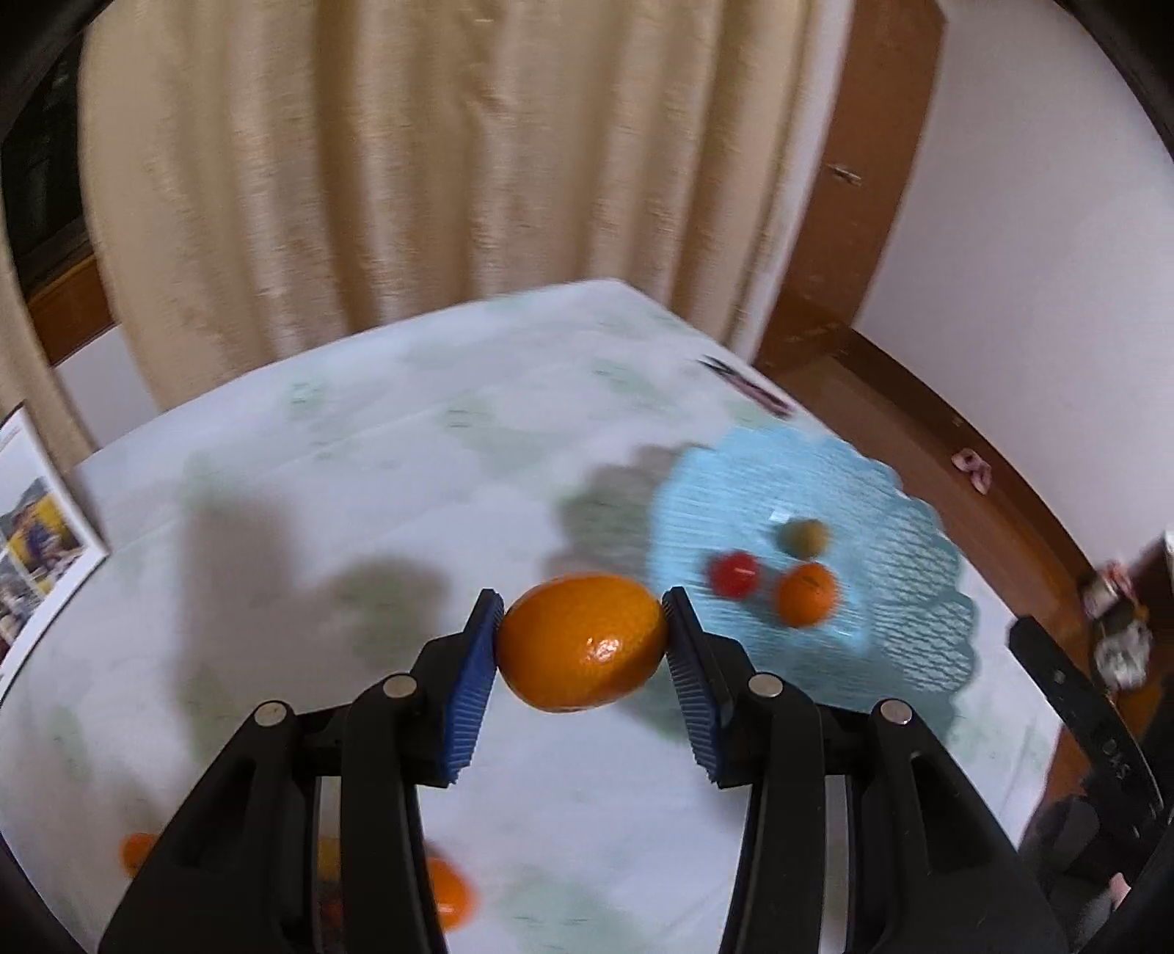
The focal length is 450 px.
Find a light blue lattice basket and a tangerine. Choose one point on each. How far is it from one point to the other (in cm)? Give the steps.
Light blue lattice basket: pixel (899, 630), depth ≈ 22.4 cm
Tangerine: pixel (585, 641), depth ≈ 9.6 cm
Difference across the image ≈ 20.9 cm
Depth difference = 22.4 − 9.6 = 12.8 cm
Total distance = √(difference across the image² + depth difference²) = √(20.9² + 12.8²) = 24.5 cm
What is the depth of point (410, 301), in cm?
56.8
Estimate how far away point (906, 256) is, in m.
1.596
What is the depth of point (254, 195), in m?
0.299
